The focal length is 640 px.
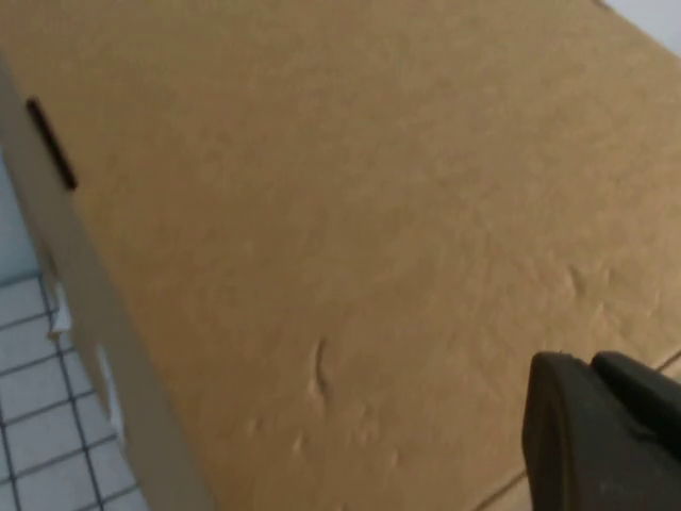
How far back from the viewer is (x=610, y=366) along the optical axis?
0.11m

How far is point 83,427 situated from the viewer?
46.0 cm

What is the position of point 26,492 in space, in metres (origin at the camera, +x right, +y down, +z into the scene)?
(-0.204, 0.151, 0.430)

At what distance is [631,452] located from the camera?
0.263 feet

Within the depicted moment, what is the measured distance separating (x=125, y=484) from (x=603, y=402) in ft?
1.35

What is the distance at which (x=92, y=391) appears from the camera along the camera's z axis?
18.75 inches

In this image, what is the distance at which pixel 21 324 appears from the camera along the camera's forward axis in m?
0.50

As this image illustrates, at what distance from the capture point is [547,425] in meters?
0.10

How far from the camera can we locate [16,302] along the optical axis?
20.26 inches

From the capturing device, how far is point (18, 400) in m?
0.47

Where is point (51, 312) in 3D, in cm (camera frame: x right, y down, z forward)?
(-22.3, 3.8, 51.2)

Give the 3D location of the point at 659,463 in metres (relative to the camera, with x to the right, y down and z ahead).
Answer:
(0.039, 0.024, 0.078)

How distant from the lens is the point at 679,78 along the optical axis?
290 mm
